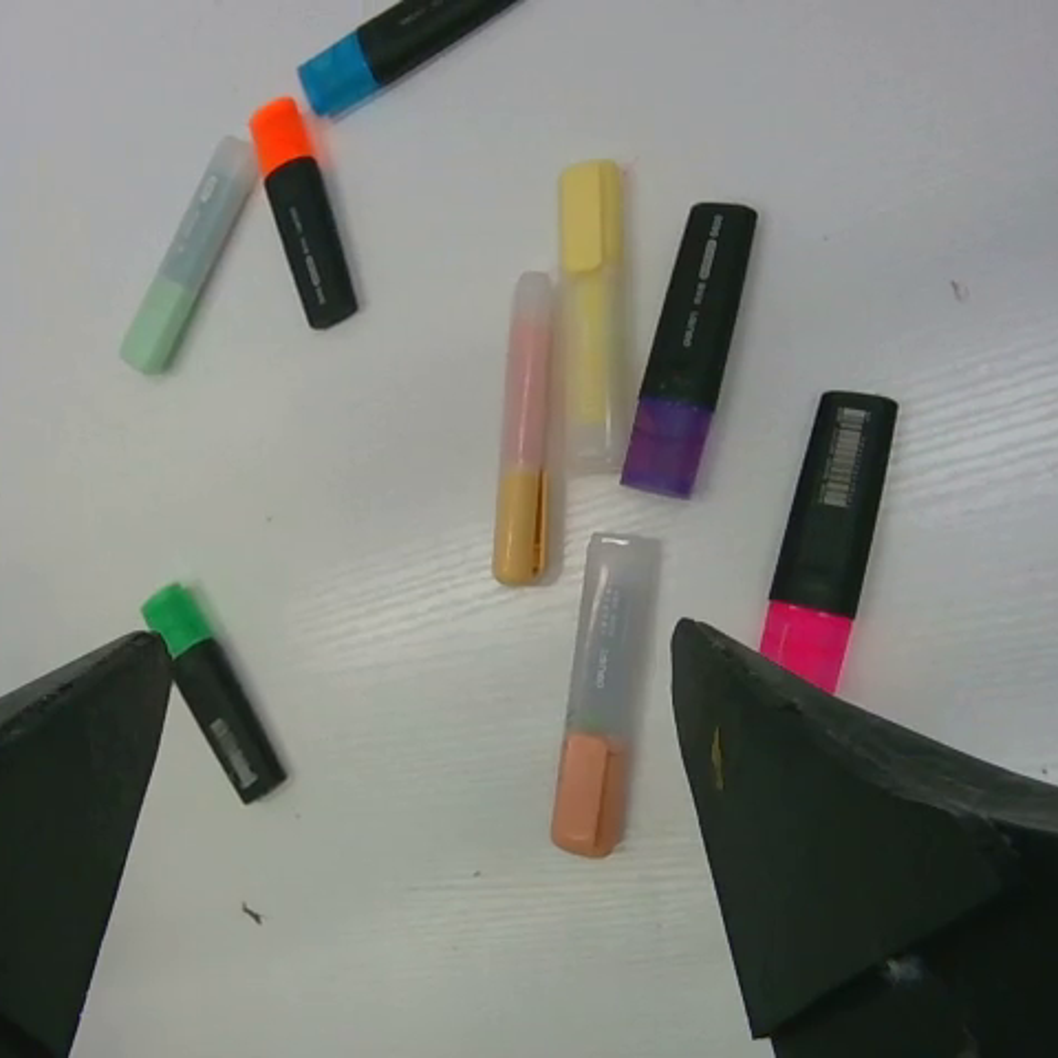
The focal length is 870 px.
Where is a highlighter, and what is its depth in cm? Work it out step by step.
Location: (823, 563)
Opposite edges: (788, 528), (869, 548)
Apparent size = sqrt((869 - 788)^2 + (548 - 528)^2) = 83 px
Actual size: about 2.6 cm
Depth = focal length * actual size / apparent size = 870 * 2.6 / 83 = 27.3 cm
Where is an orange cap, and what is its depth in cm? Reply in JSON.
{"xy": [278, 126], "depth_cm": 38.5}
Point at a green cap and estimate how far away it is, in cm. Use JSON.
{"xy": [170, 611], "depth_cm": 40.0}
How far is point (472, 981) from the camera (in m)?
0.340
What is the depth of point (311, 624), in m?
0.381
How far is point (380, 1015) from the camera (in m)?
0.357
